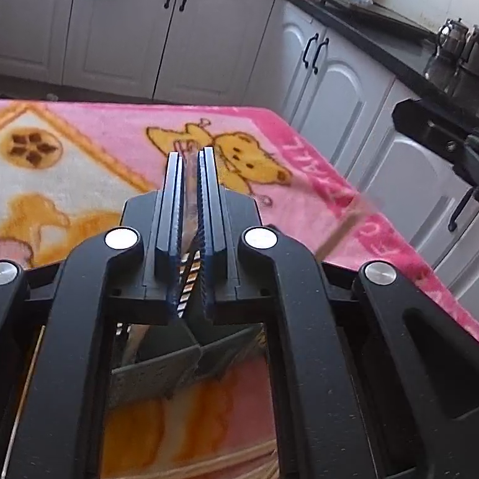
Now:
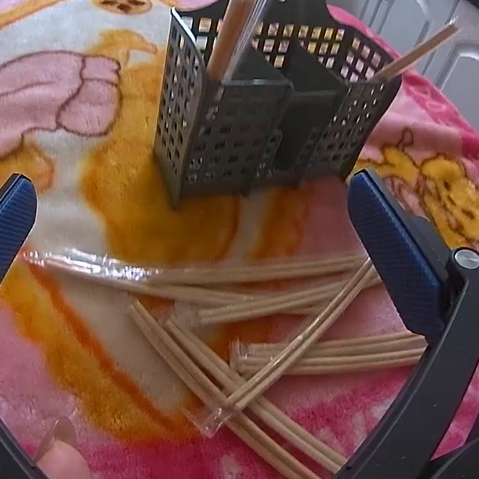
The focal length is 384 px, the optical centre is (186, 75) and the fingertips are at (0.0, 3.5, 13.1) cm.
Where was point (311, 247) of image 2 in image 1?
[235, 438]
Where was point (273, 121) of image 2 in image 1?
[192, 346]
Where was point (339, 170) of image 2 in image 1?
[263, 349]
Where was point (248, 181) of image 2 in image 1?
[171, 388]
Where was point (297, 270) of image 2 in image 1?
[222, 463]
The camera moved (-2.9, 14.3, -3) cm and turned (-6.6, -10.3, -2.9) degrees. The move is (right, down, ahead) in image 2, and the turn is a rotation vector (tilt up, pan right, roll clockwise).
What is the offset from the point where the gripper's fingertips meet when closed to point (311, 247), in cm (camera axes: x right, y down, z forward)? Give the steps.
In image 1: (235, 438)
Lens distortion: too large to triangulate
Depth by eye: about 25.7 cm
Right of the camera: about 9.4 cm
Down from the camera: about 12.9 cm
Offset = (right, down, depth) - fingertips = (9.4, 12.9, 25.7) - (0.0, 3.5, 13.1) = (9.4, 9.4, 12.6) cm
Between the fingers? no
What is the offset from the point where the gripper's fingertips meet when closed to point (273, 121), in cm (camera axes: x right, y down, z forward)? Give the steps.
In image 1: (192, 346)
Lens distortion: too large to triangulate
Depth by eye: about 25.1 cm
Right of the camera: about 5.9 cm
Down from the camera: about 3.1 cm
Offset = (right, down, depth) - fingertips = (5.9, 3.1, 25.1) - (0.0, 3.5, 13.1) = (5.9, -0.4, 12.0) cm
Between the fingers? no
